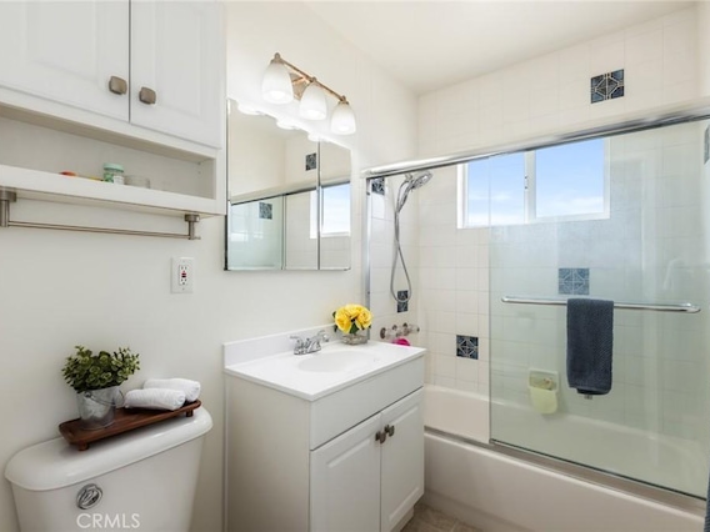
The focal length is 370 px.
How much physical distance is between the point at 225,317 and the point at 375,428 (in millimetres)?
727

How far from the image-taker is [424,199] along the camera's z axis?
2769 mm

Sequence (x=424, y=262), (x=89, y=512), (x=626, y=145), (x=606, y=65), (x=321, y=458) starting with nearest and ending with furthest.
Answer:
(x=89, y=512)
(x=321, y=458)
(x=626, y=145)
(x=606, y=65)
(x=424, y=262)

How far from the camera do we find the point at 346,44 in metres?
2.12

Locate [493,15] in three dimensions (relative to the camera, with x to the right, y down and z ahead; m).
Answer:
(0.72, -1.31, 1.91)

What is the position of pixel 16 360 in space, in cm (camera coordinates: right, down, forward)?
(-89, 25, 97)

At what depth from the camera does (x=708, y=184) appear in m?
1.46

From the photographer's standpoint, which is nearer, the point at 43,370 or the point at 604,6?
the point at 43,370

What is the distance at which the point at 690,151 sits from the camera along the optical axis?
1510mm

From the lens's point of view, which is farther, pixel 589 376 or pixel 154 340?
pixel 589 376

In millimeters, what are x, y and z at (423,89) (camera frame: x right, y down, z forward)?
(507, -1316, 2726)

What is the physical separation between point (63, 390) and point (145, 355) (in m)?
0.23

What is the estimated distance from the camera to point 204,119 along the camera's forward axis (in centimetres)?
115

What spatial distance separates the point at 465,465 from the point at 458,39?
7.56 ft

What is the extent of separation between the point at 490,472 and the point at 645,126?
1609 mm

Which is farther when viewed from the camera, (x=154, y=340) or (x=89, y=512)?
(x=154, y=340)

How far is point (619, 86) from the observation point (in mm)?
2099

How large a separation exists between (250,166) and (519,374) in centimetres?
161

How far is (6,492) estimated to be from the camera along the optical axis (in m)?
0.95

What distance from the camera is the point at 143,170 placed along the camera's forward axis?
3.89ft

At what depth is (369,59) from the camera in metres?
2.29

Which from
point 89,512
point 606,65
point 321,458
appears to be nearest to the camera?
point 89,512

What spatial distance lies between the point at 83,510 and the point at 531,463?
166cm
